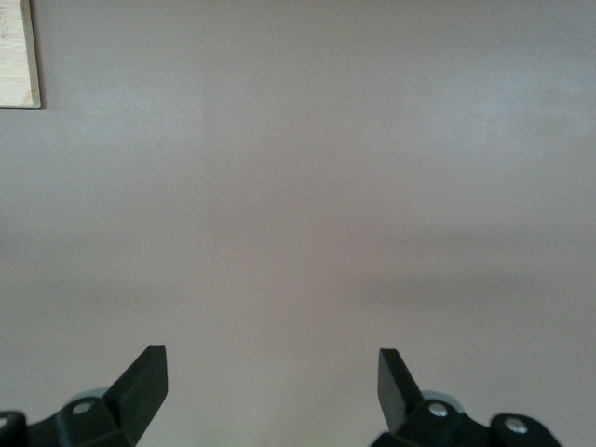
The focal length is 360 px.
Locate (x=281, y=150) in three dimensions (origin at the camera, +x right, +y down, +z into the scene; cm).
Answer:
(-2.8, -11.1, 53.5)

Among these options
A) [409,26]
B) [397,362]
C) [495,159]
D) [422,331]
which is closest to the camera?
[397,362]

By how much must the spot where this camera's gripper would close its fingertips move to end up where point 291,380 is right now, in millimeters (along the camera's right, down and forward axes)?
(-3, 204, 446)

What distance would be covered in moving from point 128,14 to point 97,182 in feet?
0.795

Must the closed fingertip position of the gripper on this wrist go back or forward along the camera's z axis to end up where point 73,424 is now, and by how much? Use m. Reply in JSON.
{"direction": "back", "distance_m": 0.065}

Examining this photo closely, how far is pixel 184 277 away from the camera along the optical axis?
1.877 feet

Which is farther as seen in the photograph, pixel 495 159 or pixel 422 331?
pixel 422 331

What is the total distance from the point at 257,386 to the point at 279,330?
112 mm

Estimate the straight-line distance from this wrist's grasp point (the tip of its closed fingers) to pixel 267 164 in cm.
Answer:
40.6

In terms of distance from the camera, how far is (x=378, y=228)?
0.560m

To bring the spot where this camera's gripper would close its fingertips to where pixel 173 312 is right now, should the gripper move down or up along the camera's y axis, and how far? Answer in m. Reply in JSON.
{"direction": "down", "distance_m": 0.082}

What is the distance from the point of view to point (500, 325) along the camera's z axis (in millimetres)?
593

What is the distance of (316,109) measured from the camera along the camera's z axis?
52.4cm

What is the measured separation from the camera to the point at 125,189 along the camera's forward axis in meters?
0.544

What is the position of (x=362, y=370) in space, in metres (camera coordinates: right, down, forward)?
(0.105, 0.245, 0.607)

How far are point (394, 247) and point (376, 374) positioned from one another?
224mm

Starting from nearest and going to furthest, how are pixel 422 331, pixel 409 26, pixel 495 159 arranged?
pixel 409 26 → pixel 495 159 → pixel 422 331

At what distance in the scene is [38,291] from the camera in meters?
0.574

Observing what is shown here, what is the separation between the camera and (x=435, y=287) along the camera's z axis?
0.579m

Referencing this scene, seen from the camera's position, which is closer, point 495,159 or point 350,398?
point 495,159

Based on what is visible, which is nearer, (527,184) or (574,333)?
(527,184)

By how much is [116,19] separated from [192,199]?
0.887 feet

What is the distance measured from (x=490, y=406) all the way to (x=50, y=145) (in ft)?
2.726

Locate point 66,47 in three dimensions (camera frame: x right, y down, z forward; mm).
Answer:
(-331, -250, 505)

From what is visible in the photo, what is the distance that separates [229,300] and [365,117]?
0.352 meters

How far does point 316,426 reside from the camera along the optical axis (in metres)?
0.628

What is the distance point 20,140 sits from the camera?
0.528m
